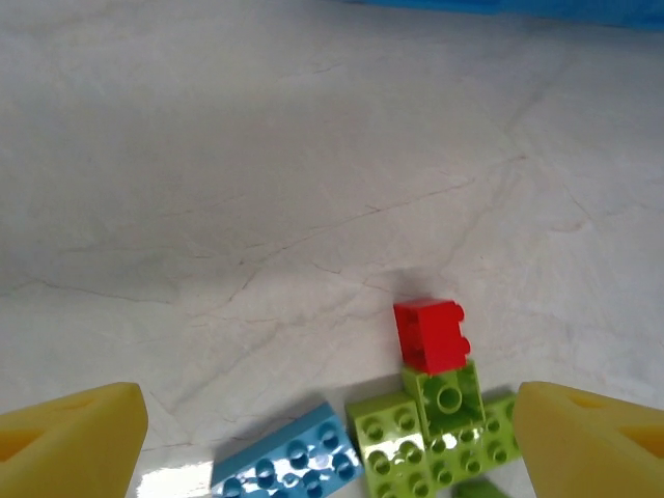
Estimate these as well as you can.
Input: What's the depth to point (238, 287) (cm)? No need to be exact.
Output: 20cm
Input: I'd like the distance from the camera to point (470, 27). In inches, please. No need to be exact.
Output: 9in
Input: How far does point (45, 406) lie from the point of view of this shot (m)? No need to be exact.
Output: 0.08m
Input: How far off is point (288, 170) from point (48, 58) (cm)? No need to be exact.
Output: 12cm
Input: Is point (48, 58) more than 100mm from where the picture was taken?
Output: yes
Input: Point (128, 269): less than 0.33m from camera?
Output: yes
